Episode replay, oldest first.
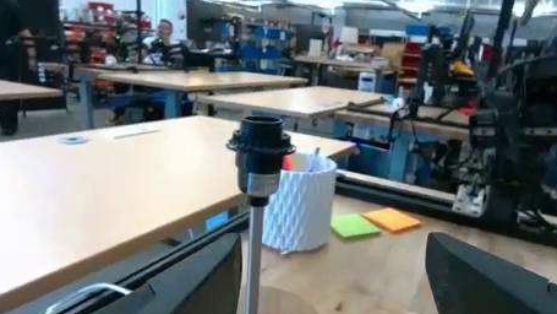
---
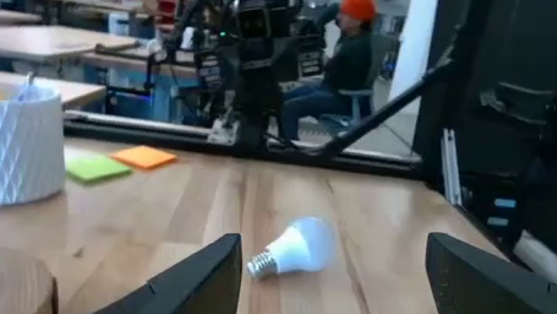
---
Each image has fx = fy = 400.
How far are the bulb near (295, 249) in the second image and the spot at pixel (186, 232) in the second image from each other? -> 14.9 centimeters or so.
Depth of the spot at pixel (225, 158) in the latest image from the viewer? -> Maybe 74.5 centimeters.
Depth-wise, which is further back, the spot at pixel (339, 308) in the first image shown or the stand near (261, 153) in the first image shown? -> The spot at pixel (339, 308) in the first image shown is deeper.
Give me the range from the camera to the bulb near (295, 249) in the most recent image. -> 39.1 centimeters or so.
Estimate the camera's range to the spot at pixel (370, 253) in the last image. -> I'd say 47.8 centimeters.
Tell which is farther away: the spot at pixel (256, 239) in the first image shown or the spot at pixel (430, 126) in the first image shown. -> I think the spot at pixel (430, 126) in the first image shown.
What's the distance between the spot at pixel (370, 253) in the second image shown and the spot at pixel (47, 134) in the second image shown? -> About 41.1 centimeters.
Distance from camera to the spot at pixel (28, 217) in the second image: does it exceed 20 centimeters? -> yes
